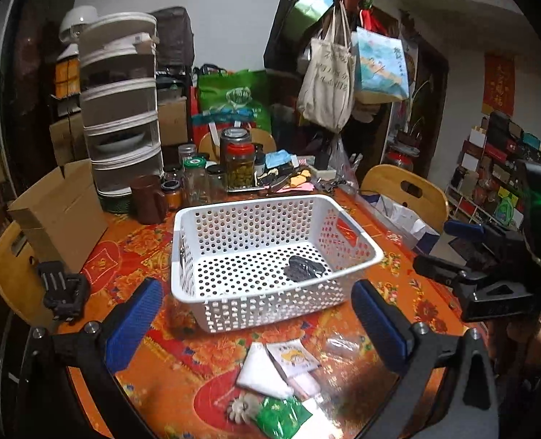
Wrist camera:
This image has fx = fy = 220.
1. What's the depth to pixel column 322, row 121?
87.0 cm
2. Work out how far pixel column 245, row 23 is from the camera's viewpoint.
99.2 cm
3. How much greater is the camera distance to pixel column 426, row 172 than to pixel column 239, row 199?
196.9 cm
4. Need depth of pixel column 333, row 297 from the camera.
32.9 cm
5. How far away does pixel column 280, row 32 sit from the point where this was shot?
68.1 cm
